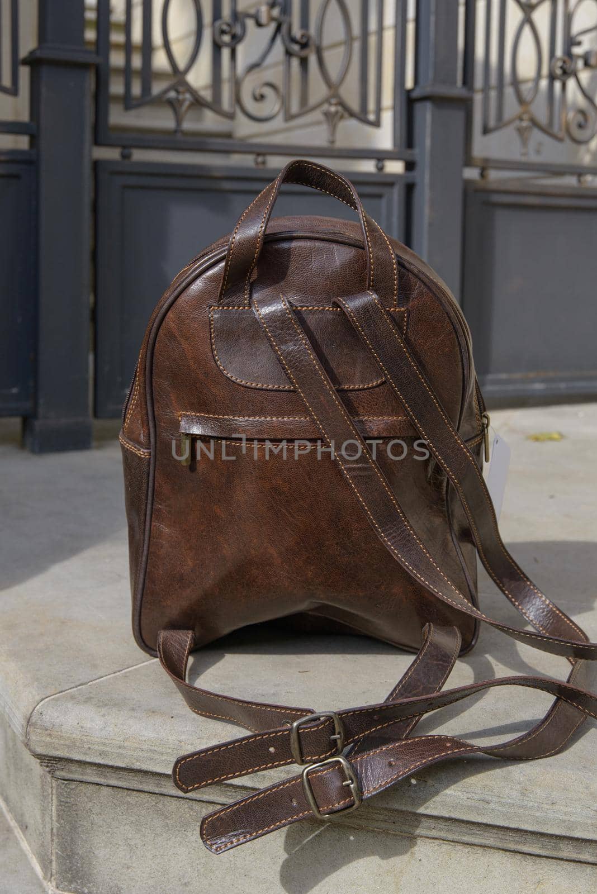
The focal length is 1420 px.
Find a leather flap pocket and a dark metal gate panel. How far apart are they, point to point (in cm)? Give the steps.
Leather flap pocket: pixel (322, 334), depth: about 113.8 cm
Dark metal gate panel: pixel (173, 236), depth: about 226.1 cm
Offset in the image plane: about 32.8 cm
Depth offset = 226.1 - 113.8 = 112.3 cm
Distance = sqrt(offset in the image plane^2 + depth offset^2) = sqrt(32.8^2 + 112.3^2) = 117.0 cm
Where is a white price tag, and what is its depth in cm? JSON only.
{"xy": [498, 471], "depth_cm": 128.4}
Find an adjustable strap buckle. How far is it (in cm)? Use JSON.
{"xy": [347, 782], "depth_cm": 102.2}
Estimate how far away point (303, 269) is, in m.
1.150
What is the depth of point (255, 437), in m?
1.133
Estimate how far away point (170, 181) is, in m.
2.240
